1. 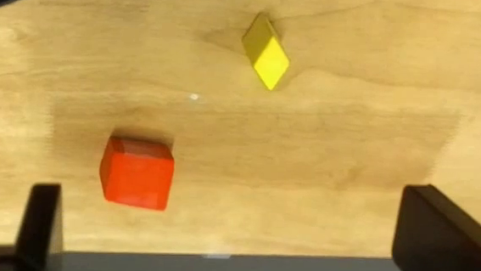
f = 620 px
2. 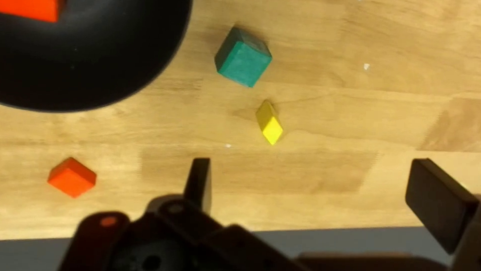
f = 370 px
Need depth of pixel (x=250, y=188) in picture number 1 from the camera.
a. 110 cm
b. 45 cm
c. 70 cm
b
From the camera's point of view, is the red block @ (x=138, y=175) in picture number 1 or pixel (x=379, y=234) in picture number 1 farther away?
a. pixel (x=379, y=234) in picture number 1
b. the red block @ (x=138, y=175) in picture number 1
a
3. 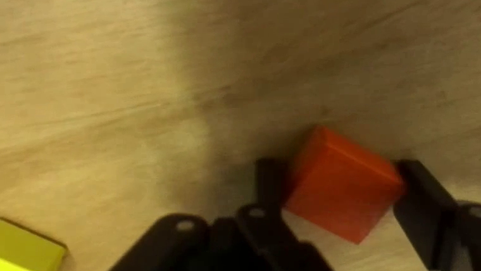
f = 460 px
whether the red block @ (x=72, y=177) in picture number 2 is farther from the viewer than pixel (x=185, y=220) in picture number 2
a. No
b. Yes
b
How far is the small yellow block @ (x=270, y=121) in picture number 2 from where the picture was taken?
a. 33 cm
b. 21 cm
a
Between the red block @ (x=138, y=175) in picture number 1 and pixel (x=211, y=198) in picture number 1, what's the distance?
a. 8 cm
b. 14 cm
a
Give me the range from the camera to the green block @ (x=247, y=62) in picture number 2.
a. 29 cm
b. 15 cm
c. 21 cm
a
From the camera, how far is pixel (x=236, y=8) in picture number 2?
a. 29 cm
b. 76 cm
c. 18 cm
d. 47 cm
a
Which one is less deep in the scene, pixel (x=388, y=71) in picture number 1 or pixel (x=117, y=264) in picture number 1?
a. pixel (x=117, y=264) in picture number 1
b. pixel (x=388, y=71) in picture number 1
b
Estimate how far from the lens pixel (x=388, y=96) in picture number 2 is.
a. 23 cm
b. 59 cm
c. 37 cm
c
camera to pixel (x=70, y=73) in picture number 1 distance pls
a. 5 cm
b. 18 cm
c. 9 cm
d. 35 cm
d
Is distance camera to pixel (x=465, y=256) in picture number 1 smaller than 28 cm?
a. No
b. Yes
b
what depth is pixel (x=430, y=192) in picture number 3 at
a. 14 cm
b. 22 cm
a
